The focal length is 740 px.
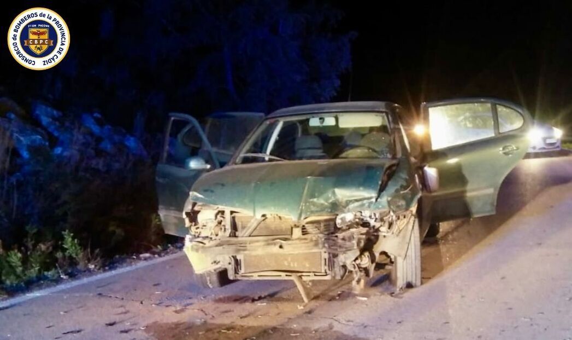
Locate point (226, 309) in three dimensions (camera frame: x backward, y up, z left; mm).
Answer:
(-6262, -1180, 506)

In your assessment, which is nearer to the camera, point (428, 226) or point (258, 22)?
point (428, 226)

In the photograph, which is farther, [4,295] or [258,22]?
[258,22]

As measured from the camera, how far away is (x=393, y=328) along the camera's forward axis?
5.46m

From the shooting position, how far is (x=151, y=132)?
17.3 meters

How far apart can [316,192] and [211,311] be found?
1.36m

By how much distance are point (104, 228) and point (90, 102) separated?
756 centimetres

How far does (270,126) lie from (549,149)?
36.5ft

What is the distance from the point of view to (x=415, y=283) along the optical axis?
21.1ft

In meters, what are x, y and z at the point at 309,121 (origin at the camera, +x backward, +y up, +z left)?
(-7.85, 0.51, -0.25)

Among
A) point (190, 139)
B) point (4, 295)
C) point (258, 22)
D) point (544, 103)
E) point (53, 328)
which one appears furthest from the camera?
point (544, 103)

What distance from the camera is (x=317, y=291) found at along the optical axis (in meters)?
6.62

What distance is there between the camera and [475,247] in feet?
26.7

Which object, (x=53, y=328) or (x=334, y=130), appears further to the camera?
(x=334, y=130)

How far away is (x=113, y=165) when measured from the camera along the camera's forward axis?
12.1m

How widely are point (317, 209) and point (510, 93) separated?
3246 centimetres

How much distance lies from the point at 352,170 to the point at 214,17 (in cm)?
1108

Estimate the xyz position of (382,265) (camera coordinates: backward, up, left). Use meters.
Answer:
(-6.48, -0.84, -0.85)

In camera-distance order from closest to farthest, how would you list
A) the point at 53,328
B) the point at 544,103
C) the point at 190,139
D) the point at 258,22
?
the point at 53,328, the point at 190,139, the point at 258,22, the point at 544,103

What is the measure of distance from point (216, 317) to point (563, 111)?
30.3m

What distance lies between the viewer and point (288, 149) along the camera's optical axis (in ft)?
25.6

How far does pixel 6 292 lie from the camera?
736 centimetres

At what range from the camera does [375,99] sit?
3494 cm
